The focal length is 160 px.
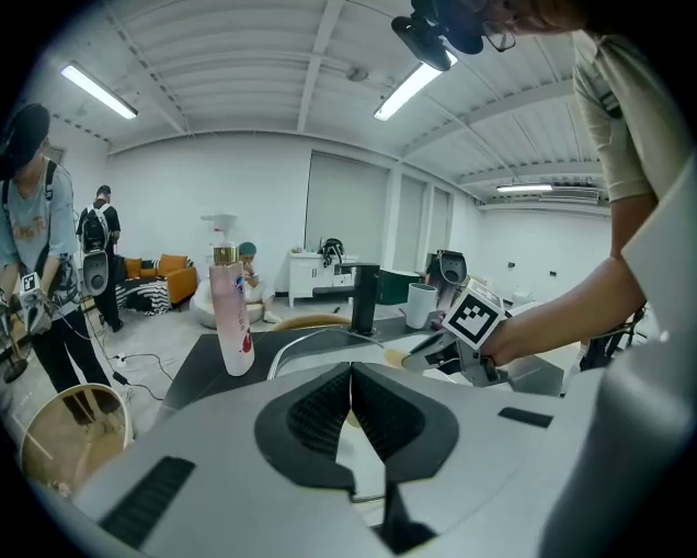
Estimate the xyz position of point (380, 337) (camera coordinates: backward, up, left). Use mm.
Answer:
(-412, -151, -84)

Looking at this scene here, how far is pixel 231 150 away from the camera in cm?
190.2

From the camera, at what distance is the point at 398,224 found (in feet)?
10.876

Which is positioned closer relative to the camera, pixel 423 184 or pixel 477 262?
pixel 423 184

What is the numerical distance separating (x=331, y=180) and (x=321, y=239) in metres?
1.089

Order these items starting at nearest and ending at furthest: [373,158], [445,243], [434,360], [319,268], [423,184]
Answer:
[434,360]
[319,268]
[373,158]
[423,184]
[445,243]

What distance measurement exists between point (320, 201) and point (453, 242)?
328.7 centimetres

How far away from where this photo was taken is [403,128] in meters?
1.987

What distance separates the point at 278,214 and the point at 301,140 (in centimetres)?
133.9

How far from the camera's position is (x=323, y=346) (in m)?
0.362

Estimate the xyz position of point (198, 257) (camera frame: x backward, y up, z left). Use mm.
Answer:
(-2095, 352, 2383)

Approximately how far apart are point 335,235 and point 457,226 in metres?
3.108

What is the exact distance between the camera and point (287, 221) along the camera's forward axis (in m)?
2.517

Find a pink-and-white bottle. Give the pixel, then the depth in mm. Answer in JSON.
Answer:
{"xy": [230, 310], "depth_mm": 213}

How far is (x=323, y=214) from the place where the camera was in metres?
2.766

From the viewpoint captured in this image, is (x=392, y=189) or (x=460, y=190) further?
(x=460, y=190)

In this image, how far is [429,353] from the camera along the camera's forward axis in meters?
0.242

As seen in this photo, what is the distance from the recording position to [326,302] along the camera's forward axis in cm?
267.2
